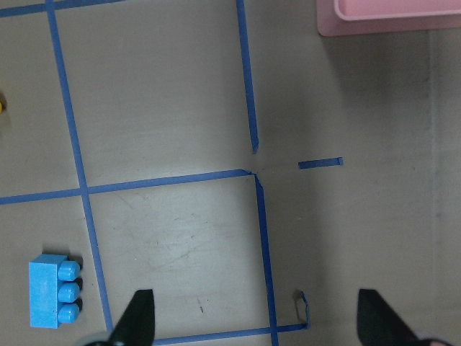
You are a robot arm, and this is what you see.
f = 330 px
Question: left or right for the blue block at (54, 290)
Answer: Left.

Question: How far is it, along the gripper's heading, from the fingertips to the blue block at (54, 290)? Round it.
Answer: Roughly 11 inches.

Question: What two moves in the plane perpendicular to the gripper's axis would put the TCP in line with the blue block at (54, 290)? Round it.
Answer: Left by 10 inches, then down by 5 inches.

